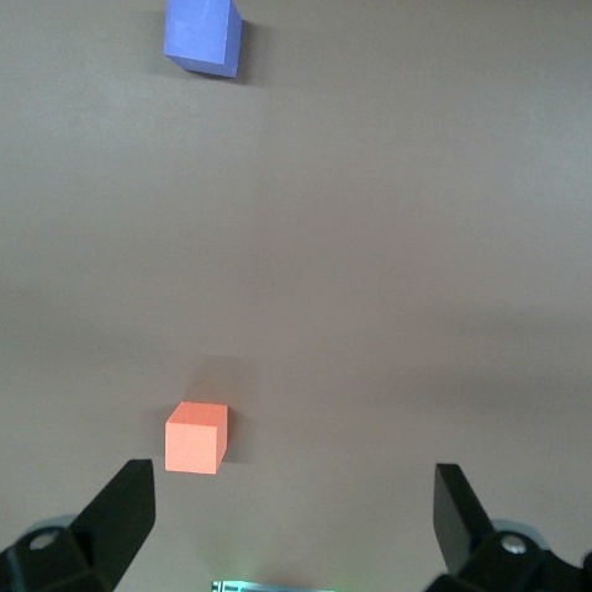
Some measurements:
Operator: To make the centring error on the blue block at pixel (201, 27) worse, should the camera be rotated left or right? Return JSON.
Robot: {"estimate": "right"}
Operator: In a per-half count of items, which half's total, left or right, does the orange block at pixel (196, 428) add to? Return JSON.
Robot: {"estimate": "left"}
